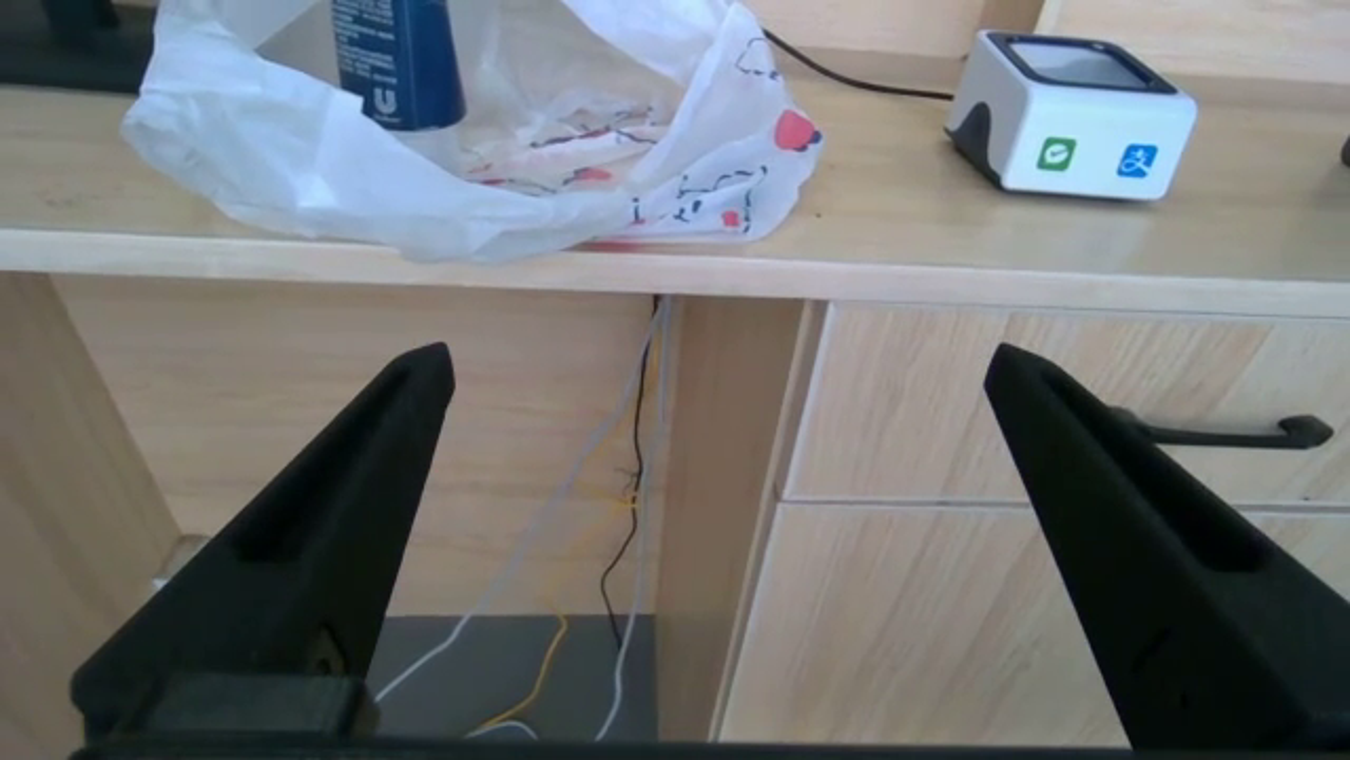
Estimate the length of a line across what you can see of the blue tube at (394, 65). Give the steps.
Actual size ≈ 5.5 cm
Opposite edges: (338, 65), (456, 65)
Size in pixels = 456 - 338 = 118 px
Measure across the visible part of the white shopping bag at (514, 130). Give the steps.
Actual size ≈ 29.3 cm
Opposite edges: (123, 130), (819, 130)
Size in pixels = 819 - 123 = 696 px
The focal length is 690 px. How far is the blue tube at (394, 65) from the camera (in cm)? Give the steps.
Depth = focal length * actual size / size in pixels = 690 * 5.5 / 118 = 32.2 cm
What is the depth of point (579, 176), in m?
0.361
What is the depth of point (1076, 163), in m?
0.380
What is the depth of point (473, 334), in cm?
86.4
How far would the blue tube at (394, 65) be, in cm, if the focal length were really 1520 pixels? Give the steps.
Depth = focal length * actual size / size in pixels = 1520 * 5.5 / 118 = 70.8 cm
